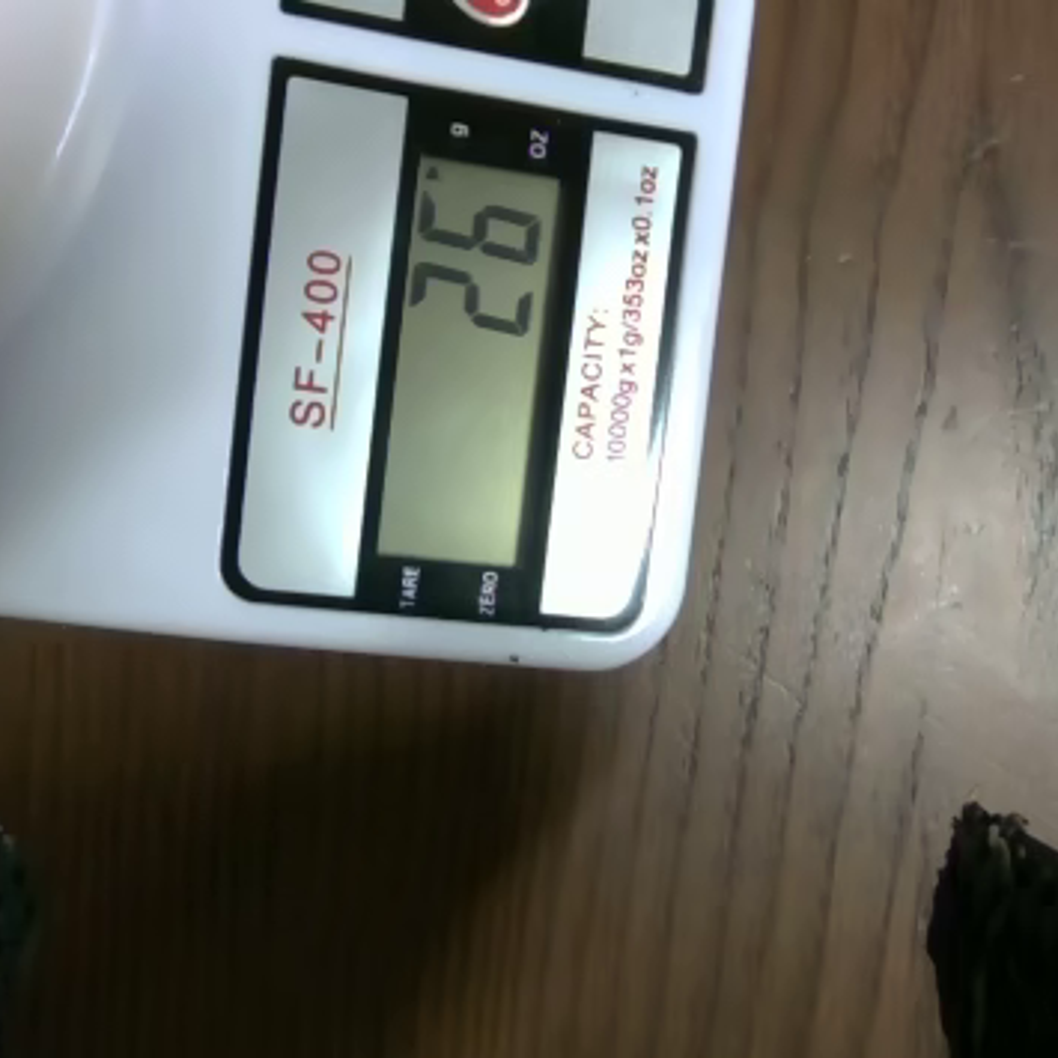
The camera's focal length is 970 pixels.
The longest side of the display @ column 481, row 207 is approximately 5.2 cm.
